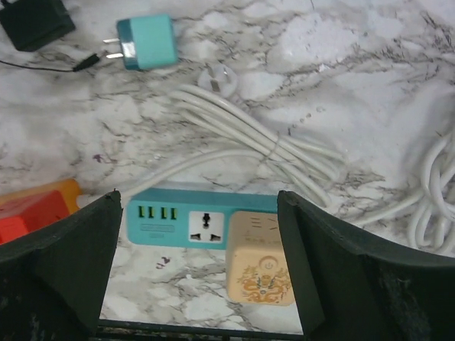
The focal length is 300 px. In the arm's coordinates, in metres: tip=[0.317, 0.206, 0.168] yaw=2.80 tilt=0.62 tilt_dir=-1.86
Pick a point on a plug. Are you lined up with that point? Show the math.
Plug: pixel (146, 42)
Where the gripper would land if lowered straight down: (213, 140)
Offset right in the picture ≈ -0.053 m
Offset up in the picture ≈ 0.089 m
Picture right, in the arm's axes = (cos(yaw), sin(yaw)) = (cos(2.80), sin(2.80)) = (-0.942, 0.335)
Picture up, in the arm's axes = (-sin(yaw), cos(yaw)) = (-0.335, -0.942)
Move = offset right × picture right + offset up × picture up = -0.053 × (-0.942, 0.335) + 0.089 × (-0.335, -0.942) = (0.020, -0.102) m
Target = tip + move = (0.317, 0.206) + (0.020, -0.102) = (0.337, 0.104) m
Distance to move = √(0.020² + (-0.102)²) = 0.104 m
Lined up (within 0.02 m)? 0.104 ≥ 0.02, so no
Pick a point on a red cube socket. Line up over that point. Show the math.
Red cube socket: pixel (21, 216)
Where the gripper would land if lowered straight down: (213, 140)
Offset right in the picture ≈ -0.148 m
Offset up in the picture ≈ -0.041 m
Picture right, in the arm's axes = (cos(yaw), sin(yaw)) = (cos(2.80), sin(2.80)) = (-0.942, 0.335)
Picture up, in the arm's axes = (-sin(yaw), cos(yaw)) = (-0.335, -0.942)
Move = offset right × picture right + offset up × picture up = -0.148 × (-0.942, 0.335) + (-0.041) × (-0.335, -0.942) = (0.153, -0.011) m
Target = tip + move = (0.317, 0.206) + (0.153, -0.011) = (0.470, 0.195) m
Distance to move = √(0.153² + (-0.011)²) = 0.153 m
Lined up to begin with (within 0.02 m)? 0.153 ≥ 0.02, so no
